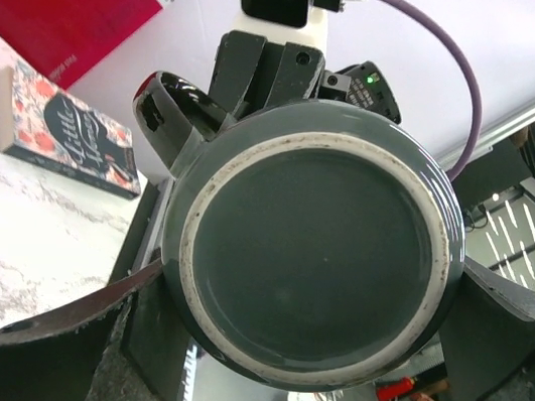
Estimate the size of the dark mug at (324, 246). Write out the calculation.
Real size ≈ 8.0 cm
Endpoints: (165, 220), (461, 270)
Apparent size = √((461 - 165)² + (270 - 220)²) = 300 px
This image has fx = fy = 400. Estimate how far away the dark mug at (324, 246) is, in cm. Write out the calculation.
Distance = focal length · real size / apparent size = 400 · 8.0 / 300 = 10.7 cm
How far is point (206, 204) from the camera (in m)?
0.10
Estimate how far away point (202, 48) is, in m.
0.66
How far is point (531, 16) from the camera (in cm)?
71.9
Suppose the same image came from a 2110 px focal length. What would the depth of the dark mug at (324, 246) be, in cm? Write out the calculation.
Distance = focal length · real size / apparent size = 2110 · 8.0 / 300 = 56.3 cm
